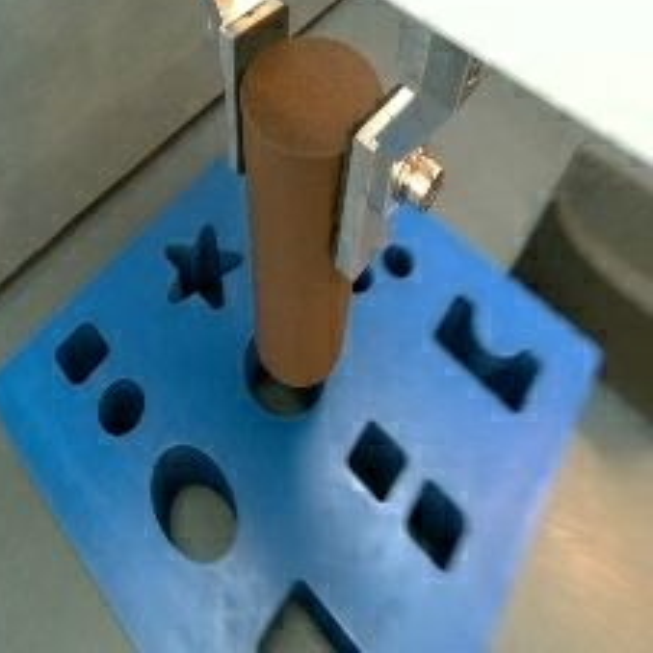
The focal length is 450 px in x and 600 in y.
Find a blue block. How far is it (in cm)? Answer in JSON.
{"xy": [400, 509], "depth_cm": 20.4}
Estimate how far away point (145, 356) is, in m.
0.235
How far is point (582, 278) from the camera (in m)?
0.265
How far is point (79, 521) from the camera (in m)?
0.199
